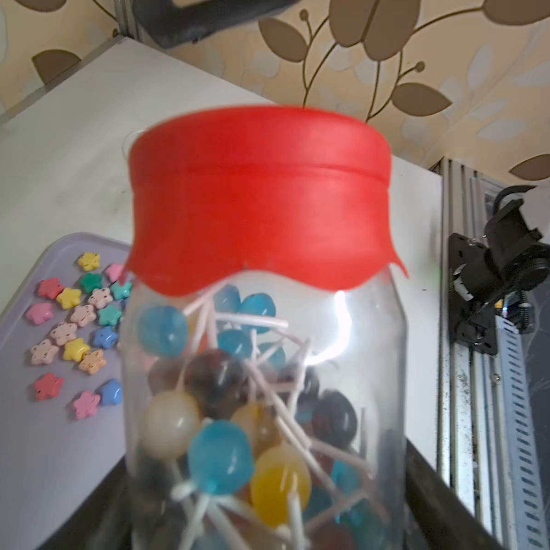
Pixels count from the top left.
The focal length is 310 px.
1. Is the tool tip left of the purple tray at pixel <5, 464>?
no
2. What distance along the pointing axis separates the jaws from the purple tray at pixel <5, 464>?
10.7 cm
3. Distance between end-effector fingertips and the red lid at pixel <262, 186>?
7.6 cm
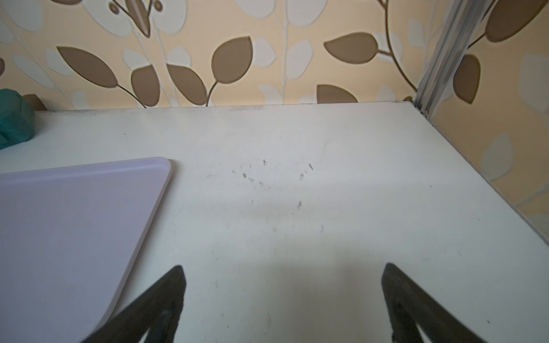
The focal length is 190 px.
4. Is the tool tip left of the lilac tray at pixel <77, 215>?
no
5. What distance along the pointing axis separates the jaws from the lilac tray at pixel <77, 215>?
12.6 cm
